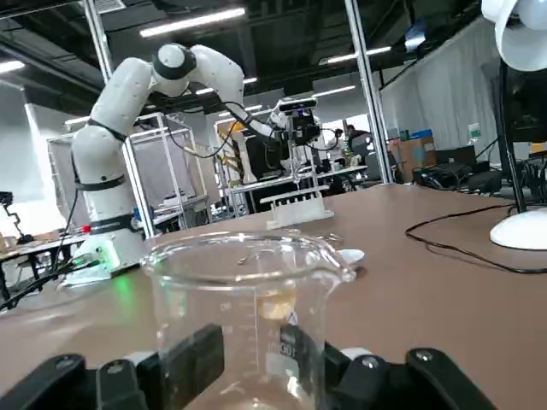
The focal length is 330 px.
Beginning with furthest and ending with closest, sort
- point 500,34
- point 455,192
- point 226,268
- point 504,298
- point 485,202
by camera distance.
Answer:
point 455,192
point 485,202
point 500,34
point 504,298
point 226,268

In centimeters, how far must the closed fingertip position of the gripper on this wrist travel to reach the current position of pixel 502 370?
21.4

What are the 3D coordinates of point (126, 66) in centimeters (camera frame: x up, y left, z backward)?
(37.4, 39.3, -87.6)

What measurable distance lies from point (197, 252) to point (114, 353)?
14.74 inches

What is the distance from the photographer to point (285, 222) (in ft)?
3.504

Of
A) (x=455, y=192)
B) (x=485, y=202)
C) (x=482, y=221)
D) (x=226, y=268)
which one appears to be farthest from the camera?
(x=455, y=192)

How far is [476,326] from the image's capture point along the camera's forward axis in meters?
0.310

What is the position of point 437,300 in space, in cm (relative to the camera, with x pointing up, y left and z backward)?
(-10.7, -18.6, -37.6)

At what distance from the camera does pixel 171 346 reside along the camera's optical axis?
11.0cm

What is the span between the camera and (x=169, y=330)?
110mm

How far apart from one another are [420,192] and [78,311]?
1039 millimetres

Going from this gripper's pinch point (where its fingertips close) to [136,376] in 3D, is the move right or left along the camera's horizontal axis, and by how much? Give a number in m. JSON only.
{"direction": "left", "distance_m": 0.033}

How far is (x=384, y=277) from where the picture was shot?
47.7cm

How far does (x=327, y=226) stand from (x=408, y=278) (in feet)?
1.497

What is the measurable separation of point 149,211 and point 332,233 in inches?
42.67

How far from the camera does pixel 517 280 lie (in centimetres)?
37.9

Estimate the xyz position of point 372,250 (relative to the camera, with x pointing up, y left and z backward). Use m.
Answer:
(-0.082, -0.181, -0.613)

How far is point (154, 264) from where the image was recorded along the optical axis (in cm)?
12.2

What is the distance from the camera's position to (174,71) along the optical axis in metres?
0.900

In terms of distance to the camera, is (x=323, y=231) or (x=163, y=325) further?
(x=323, y=231)

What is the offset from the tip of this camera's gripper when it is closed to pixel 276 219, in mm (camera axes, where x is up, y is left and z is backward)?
(11, -15, -925)

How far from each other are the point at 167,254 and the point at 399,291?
363 millimetres

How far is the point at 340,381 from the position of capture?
10.0 cm

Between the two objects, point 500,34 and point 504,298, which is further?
point 500,34

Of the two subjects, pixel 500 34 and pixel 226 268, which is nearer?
pixel 226 268

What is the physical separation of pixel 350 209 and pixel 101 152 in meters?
0.749

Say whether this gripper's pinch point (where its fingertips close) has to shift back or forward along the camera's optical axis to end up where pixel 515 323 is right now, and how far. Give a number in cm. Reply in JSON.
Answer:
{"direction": "forward", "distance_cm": 14.6}
